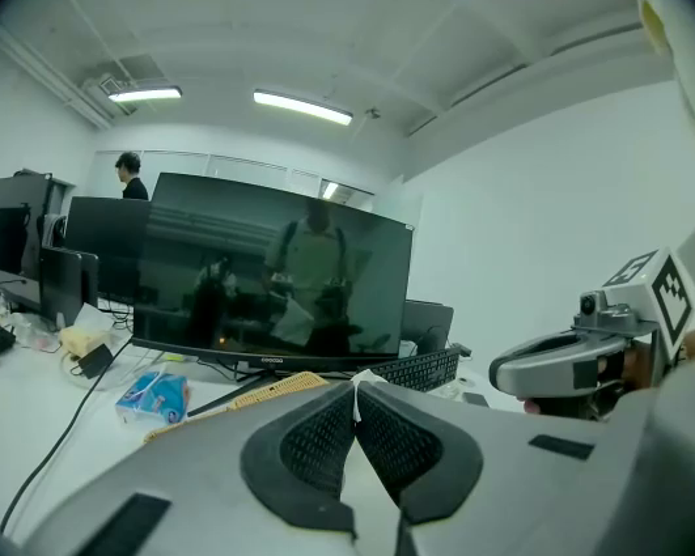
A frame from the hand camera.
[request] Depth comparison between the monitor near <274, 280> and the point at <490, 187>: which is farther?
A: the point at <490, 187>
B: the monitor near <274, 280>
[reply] A
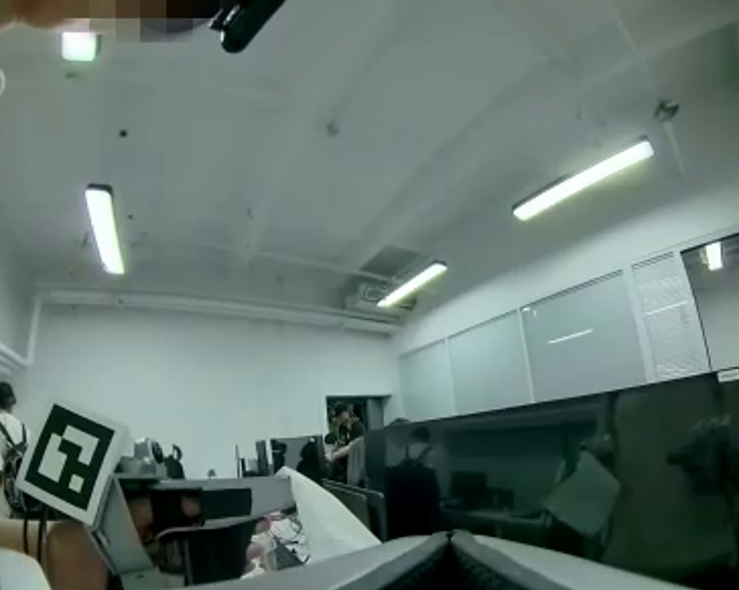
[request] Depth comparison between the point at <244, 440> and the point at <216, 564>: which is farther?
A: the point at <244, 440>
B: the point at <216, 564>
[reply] A
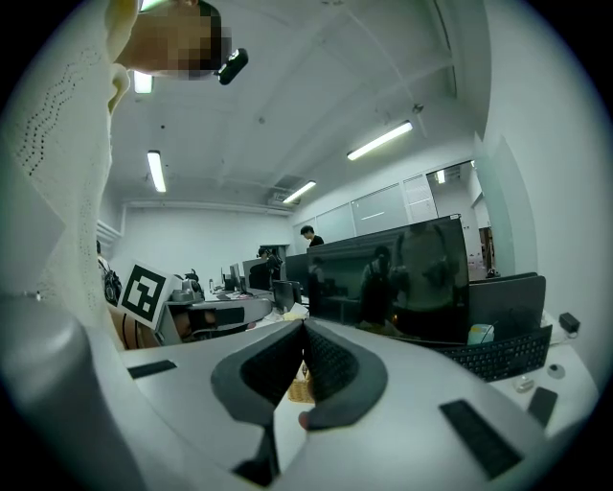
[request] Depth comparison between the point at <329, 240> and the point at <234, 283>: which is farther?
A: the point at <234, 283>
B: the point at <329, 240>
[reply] B
